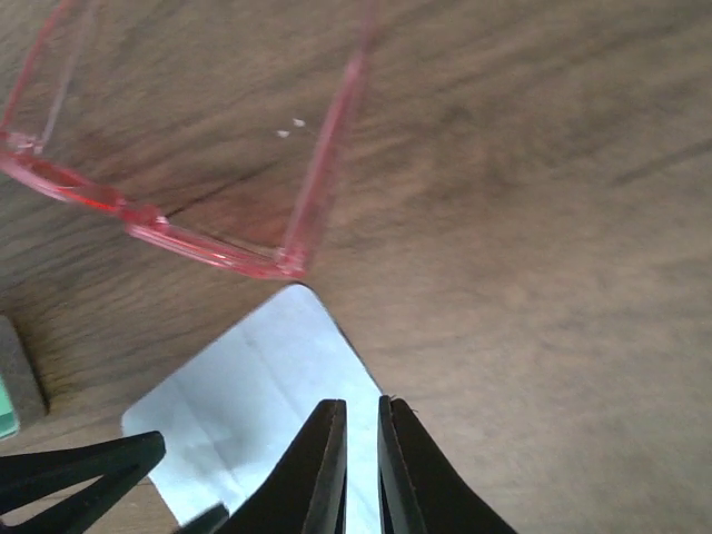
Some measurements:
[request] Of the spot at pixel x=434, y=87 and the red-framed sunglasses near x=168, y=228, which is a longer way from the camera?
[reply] I think the red-framed sunglasses near x=168, y=228.
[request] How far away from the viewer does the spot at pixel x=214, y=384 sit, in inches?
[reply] I'd say 8.0 in.
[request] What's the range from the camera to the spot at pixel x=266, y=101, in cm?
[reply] Somewhere near 17.2 cm.
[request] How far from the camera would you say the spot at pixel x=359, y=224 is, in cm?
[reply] Approximately 16.8 cm.
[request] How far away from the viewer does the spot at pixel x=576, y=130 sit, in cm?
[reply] Depth: 13.8 cm.
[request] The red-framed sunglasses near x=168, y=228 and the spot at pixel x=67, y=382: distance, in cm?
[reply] 11.8 cm or so.
